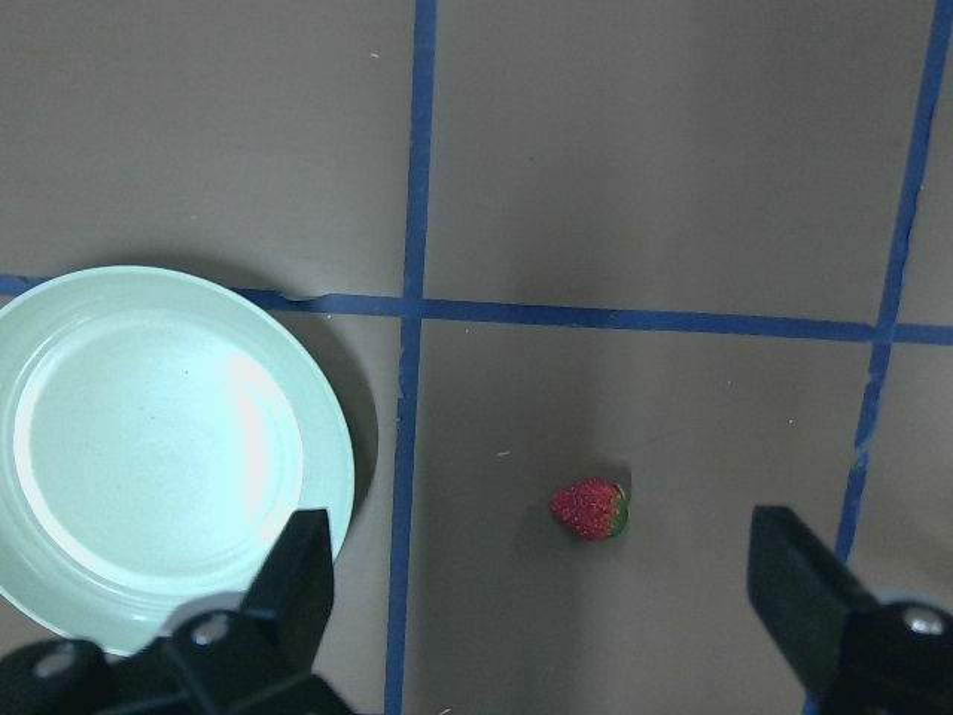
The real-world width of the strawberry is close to 3 centimeters.
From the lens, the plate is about 34 centimeters away.
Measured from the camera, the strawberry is 36 centimeters away.
